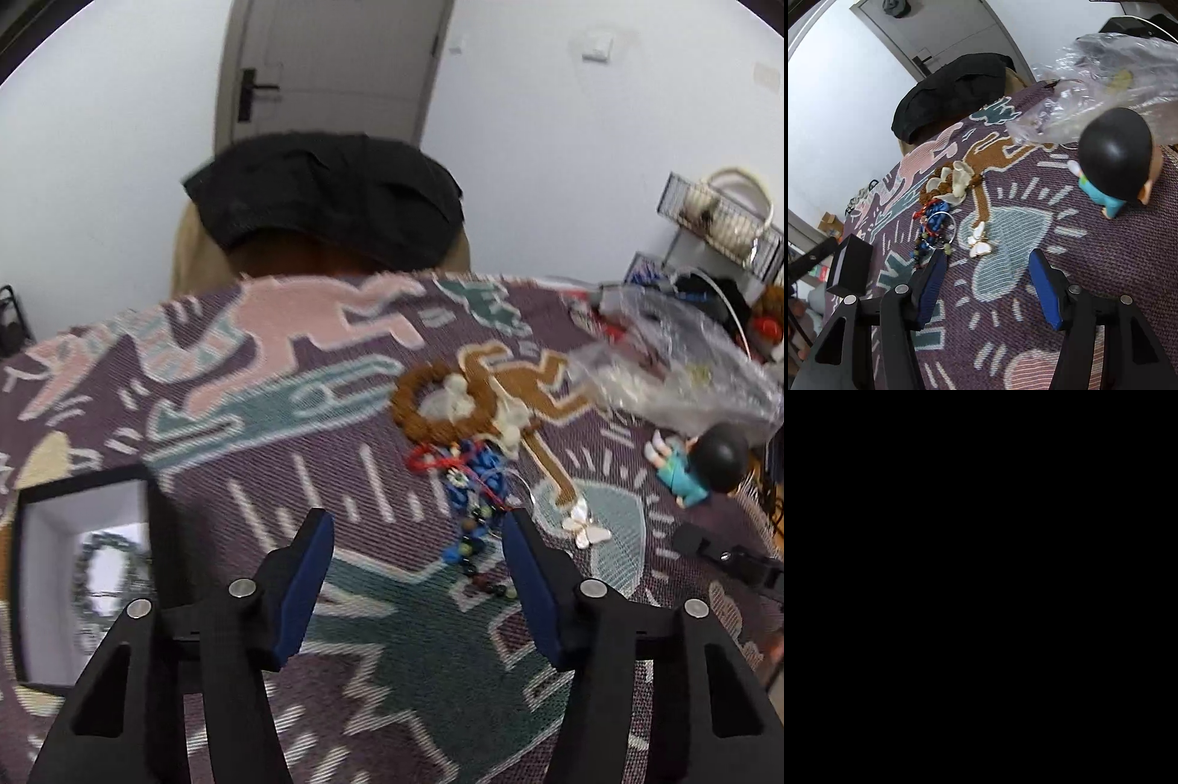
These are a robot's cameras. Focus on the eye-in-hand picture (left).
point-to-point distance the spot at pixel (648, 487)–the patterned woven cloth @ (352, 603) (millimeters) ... 271
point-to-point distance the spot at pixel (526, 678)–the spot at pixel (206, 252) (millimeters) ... 591
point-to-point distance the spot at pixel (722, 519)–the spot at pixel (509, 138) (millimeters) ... 1216
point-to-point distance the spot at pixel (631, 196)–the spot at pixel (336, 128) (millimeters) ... 1159
